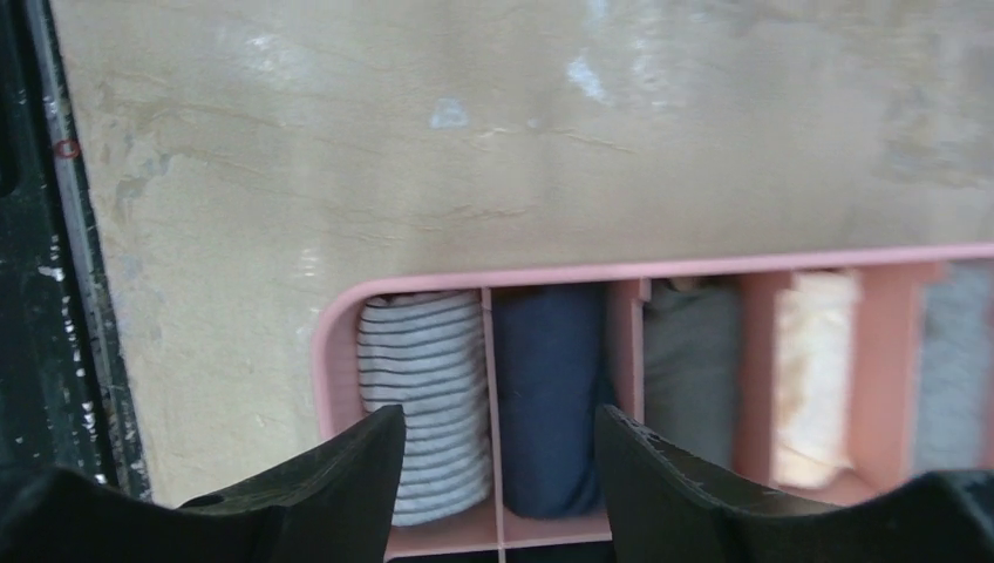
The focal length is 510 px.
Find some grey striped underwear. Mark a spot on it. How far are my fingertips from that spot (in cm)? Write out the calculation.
Where the fingertips would meet: pixel (498, 413), depth ≈ 14.6 cm
Grey striped underwear: pixel (422, 360), depth ≈ 20.4 cm
Forward = object depth - fingertip depth = 20.4 - 14.6 = 5.8 cm
Right of the fingertips ≈ -3.1 cm
Down from the fingertips ≈ -0.7 cm
Total distance = √(forward² + right² + down²) = √(5.8² + (-3.1)² + (-0.7)²) = 6.6 cm
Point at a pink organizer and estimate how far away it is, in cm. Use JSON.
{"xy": [892, 340], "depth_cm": 22.0}
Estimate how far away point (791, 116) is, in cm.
26.2
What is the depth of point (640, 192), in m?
0.26
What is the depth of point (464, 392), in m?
0.21
